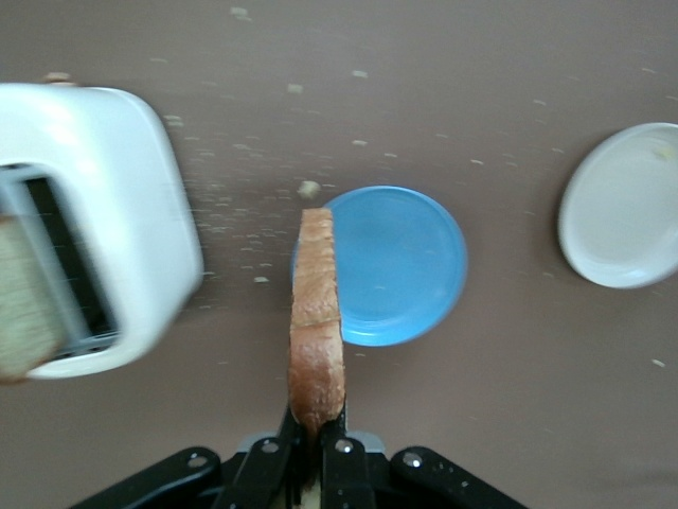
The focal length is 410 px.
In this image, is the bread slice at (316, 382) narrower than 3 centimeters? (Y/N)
Y
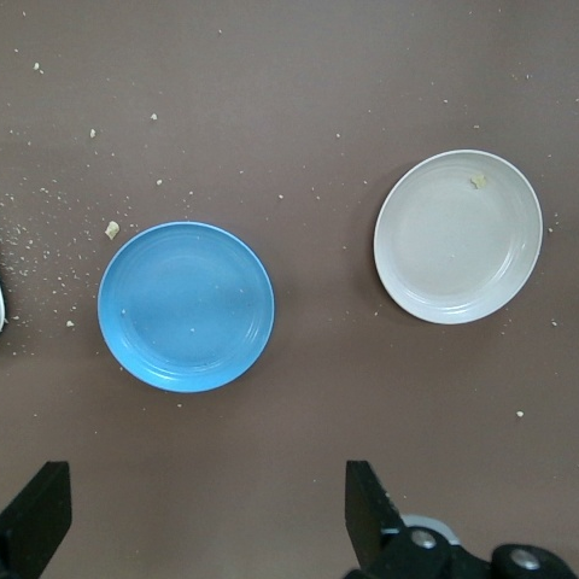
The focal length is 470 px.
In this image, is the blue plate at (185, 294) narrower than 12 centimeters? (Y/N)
N
